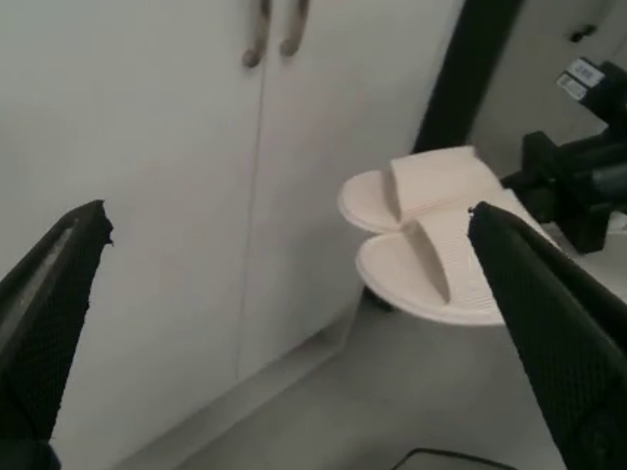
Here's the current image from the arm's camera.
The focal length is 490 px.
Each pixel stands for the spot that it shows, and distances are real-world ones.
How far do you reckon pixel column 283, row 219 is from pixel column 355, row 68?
Looks like 0.103 meters.
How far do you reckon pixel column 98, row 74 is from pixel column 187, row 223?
Looks like 0.097 meters.
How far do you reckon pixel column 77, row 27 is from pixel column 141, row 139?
Looks like 0.054 meters.
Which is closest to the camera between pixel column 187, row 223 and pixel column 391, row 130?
Pixel column 187, row 223, I think.
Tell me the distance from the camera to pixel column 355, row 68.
About 0.290 meters from the camera.
